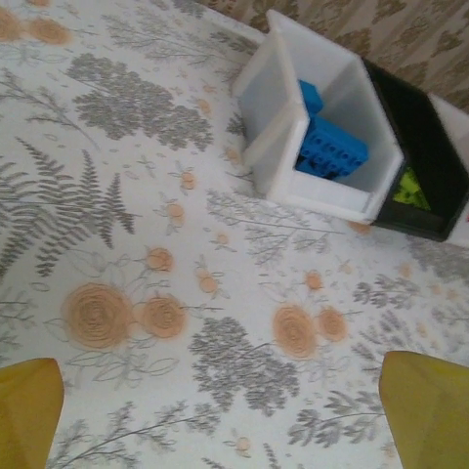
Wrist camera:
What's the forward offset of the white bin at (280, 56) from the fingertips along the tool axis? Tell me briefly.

Roughly 28.6 centimetres ahead of the tips.

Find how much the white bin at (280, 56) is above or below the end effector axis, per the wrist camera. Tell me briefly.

Target offset 6.8 centimetres up.

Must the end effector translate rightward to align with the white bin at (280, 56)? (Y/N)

Y.

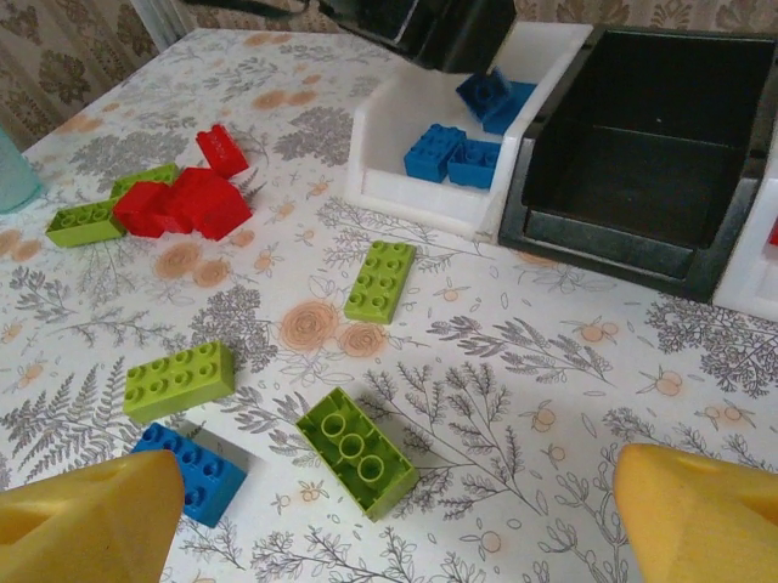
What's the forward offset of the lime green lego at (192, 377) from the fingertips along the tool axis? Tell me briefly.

Roughly 17.4 centimetres ahead of the tips.

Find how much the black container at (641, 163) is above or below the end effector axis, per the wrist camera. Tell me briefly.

Target offset 1.0 centimetres up.

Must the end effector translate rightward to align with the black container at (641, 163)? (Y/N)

Y.

